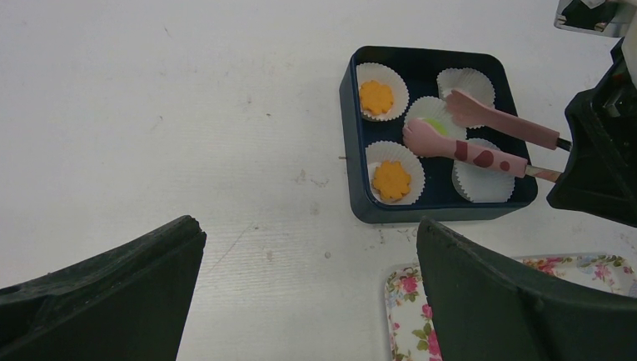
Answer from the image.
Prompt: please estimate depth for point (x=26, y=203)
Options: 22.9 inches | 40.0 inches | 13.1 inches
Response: 13.1 inches

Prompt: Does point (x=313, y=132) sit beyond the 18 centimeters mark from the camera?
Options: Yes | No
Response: Yes

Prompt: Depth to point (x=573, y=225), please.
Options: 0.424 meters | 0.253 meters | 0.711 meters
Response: 0.424 meters

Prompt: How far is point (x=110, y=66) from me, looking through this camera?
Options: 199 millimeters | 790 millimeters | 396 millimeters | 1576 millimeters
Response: 396 millimeters

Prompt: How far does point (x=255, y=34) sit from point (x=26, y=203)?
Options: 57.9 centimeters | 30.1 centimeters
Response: 30.1 centimeters

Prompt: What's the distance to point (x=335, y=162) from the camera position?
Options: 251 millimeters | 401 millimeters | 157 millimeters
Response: 401 millimeters

